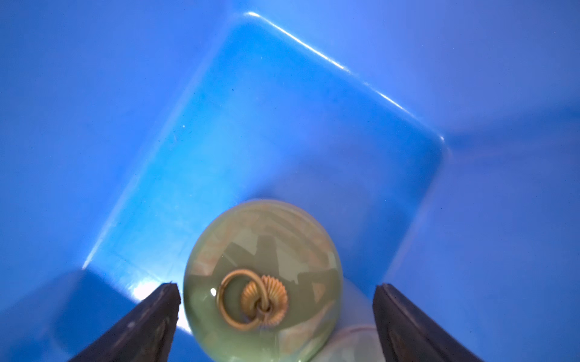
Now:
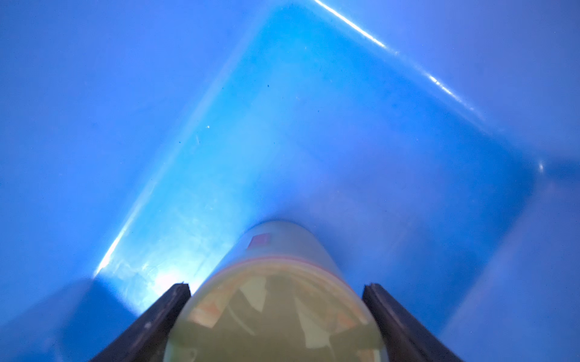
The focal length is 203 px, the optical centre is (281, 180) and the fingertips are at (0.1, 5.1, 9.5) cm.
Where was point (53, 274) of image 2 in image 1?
[46, 266]
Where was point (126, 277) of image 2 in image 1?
[115, 266]
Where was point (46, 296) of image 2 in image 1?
[40, 286]
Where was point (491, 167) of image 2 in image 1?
[410, 144]
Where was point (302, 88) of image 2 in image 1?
[262, 90]
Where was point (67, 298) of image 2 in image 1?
[59, 290]
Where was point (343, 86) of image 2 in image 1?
[294, 87]
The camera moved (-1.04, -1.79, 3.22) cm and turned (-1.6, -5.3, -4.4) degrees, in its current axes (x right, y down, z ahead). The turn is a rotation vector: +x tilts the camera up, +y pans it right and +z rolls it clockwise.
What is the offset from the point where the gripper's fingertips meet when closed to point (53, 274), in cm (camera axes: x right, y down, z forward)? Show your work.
Same point in image 1: (46, 266)
Lens distortion: small
With the camera's turn undone = (46, 266) rotated by (1.6, 5.3, 4.4) degrees = (83, 236)
Disparity in y = 236 - 274 = -38 px
Pixels from centre = 236 - 180 = 56 px
Depth = (focal length * move down - pixels from centre * move ahead) / disparity = (203 * (-1.79) - 56 * 3.22) / (-38) = (-363.37 - 180.32) / (-38) = -543.69 / (-38) = 14.3 cm
Right of the camera ~ -16.1 cm
Down from the camera ~ 6.2 cm
From the fingertips = (right, down, depth) - fingertips = (-16.1, 6.2, 14.3) - (0.1, 5.1, 9.5) = (-16.2, 1.1, 4.8) cm
Between the fingers? no
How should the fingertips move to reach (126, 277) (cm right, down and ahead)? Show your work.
Same point in image 1: (115, 266)
Lens distortion: small
With the camera's turn undone = (115, 266) rotated by (1.6, 5.3, 4.4) degrees = (140, 243)
Disparity in y = 243 - 277 = -34 px
Pixels from centre = 243 - 180 = 63 px
Depth = (focal length * move down - pixels from centre * move ahead) / disparity = (203 * (-1.79) - 63 * 3.22) / (-34) = (-363.37 - 202.86) / (-34) = -566.23 / (-34) = 16.7 cm
Right of the camera ~ -12.8 cm
Down from the camera ~ 7.4 cm
From the fingertips = (right, down, depth) - fingertips = (-12.8, 7.4, 16.7) - (0.1, 5.1, 9.5) = (-12.9, 2.3, 7.2) cm
Between the fingers? no
